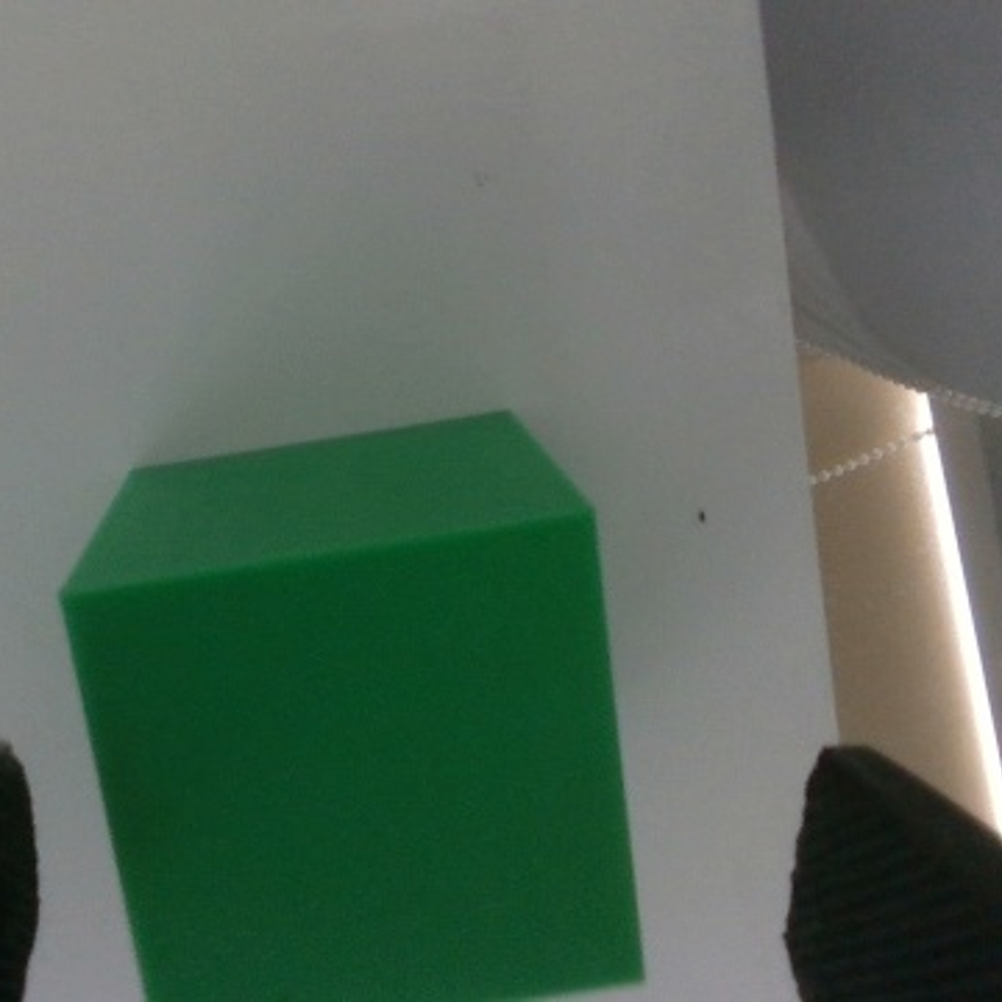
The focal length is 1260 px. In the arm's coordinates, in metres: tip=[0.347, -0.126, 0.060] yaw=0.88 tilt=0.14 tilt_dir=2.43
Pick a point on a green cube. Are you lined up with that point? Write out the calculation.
Green cube: pixel (349, 708)
Going straight down, the gripper lands at: (419, 820)
Gap right in the image ≈ -0.007 m
Gap up in the image ≈ 0.012 m
Image right, in the arm's axes = (cos(yaw), sin(yaw)) = (cos(0.88), sin(0.88)) = (0.637, 0.771)
Image up, in the arm's axes = (-sin(yaw), cos(yaw)) = (-0.771, 0.637)
Move = gap right * image right + gap up * image up = -0.007 * (0.637, 0.771) + 0.012 * (-0.771, 0.637) = (-0.014, 0.002) m
Target = tip + move = (0.347, -0.126) + (-0.014, 0.002) = (0.333, -0.124) m
Distance to move = sqrt((-0.014)^2 + 0.002^2) = 0.014 m
Lined up (within 0.02 m)? 0.014 < 0.02, so yes
